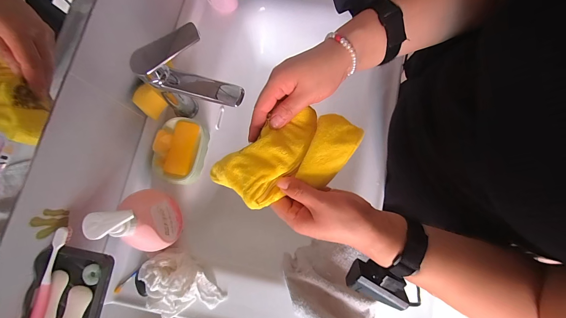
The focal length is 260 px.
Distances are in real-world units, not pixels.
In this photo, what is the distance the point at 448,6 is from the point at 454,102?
0.113 m

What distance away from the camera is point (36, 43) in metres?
0.351

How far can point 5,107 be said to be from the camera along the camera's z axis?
0.321m

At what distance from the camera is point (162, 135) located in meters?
0.526

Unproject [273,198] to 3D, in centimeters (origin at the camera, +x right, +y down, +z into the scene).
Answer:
(-1.1, 4.7, 31.0)

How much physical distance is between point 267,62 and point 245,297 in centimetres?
55.5

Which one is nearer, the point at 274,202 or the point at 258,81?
the point at 274,202

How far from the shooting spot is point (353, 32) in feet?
0.962

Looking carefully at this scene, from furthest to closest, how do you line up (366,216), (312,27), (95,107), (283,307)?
1. (312,27)
2. (283,307)
3. (95,107)
4. (366,216)

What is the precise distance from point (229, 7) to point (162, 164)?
38.2cm

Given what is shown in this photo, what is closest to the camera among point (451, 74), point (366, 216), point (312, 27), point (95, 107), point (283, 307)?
point (366, 216)

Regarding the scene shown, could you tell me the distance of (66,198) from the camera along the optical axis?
399mm

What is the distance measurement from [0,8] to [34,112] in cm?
13.0

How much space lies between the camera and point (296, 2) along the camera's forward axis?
65.1 cm

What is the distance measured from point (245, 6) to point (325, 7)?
19.6 cm

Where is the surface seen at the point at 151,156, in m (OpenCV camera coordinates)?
(-0.275, -0.005, 0.554)

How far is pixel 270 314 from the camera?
492mm

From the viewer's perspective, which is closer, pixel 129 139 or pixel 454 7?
pixel 454 7

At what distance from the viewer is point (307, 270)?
0.496 meters

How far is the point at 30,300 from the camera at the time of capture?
14.58 inches

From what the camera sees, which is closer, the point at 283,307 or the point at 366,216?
the point at 366,216

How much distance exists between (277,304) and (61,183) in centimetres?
41.1

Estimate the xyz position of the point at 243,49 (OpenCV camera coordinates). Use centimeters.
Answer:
(-10.1, -28.1, 67.9)
